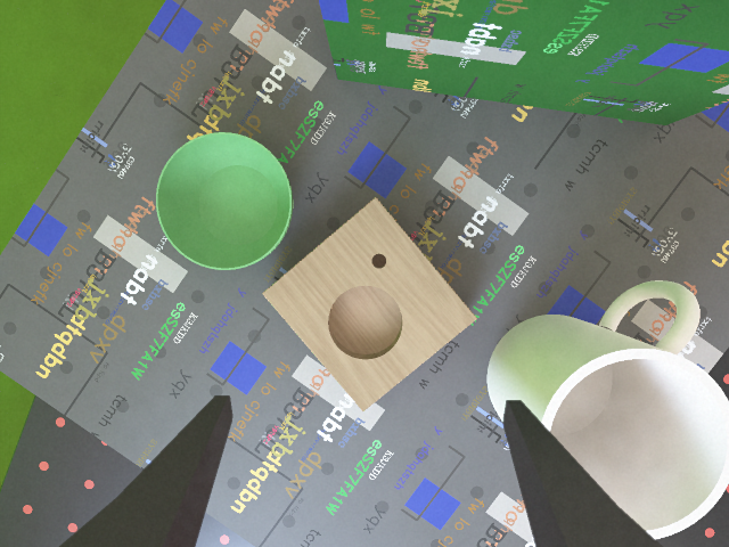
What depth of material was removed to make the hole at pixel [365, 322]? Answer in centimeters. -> approximately 1.4 centimeters
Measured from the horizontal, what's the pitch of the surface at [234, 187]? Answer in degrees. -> approximately 0 degrees
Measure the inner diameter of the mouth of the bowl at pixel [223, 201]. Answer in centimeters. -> approximately 8.2 centimeters
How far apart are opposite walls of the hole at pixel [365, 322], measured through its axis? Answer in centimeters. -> approximately 4.7 centimeters
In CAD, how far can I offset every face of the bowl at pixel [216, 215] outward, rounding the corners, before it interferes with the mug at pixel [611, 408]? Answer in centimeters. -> approximately 15.8 centimeters
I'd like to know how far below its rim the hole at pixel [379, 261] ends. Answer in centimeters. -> approximately 1.3 centimeters
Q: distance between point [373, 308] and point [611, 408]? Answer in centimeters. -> approximately 17.4 centimeters
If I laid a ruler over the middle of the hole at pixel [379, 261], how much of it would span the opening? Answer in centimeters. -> approximately 0.9 centimeters
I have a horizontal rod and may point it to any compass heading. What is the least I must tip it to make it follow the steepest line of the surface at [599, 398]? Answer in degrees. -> approximately 0 degrees
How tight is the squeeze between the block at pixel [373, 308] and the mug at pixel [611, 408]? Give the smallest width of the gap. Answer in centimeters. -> approximately 2.8 centimeters
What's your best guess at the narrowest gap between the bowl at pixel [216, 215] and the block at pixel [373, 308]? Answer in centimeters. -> approximately 1.6 centimeters
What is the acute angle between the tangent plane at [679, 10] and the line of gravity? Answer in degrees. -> approximately 0 degrees
